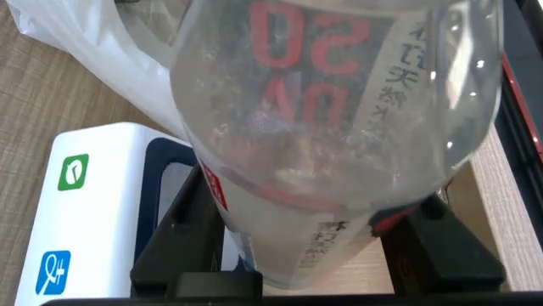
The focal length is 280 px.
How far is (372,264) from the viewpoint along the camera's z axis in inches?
13.48

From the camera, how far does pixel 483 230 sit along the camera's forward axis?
0.25 metres

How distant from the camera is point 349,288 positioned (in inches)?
13.48

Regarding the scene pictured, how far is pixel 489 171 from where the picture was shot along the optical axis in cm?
25.5

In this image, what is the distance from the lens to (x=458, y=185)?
0.28m

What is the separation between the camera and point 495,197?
24.7 cm

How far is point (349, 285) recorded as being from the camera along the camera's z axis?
1.139 ft

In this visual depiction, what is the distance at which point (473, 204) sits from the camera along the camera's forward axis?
0.26m
